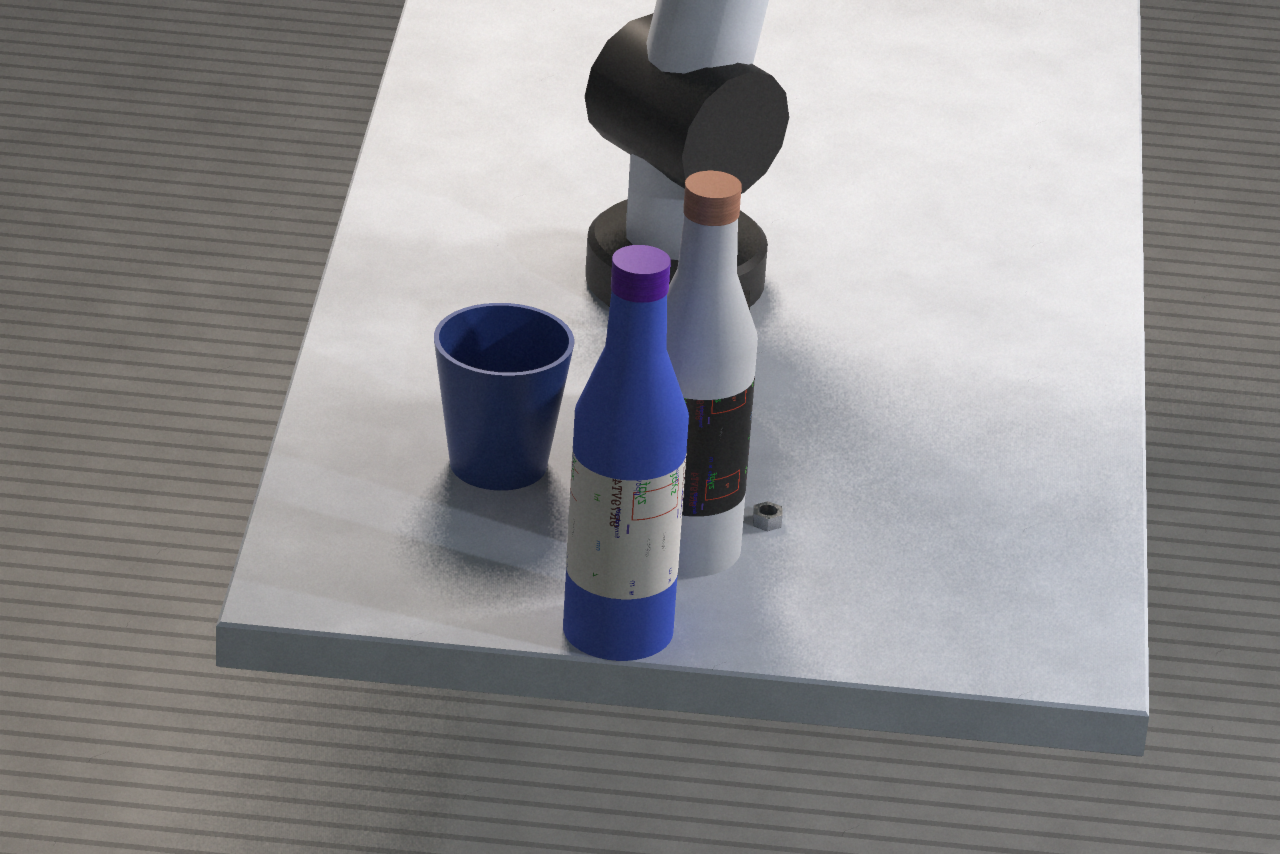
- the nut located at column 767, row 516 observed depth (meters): 2.50
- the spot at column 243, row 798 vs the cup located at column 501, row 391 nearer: cup located at column 501, row 391
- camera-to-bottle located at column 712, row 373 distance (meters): 2.39
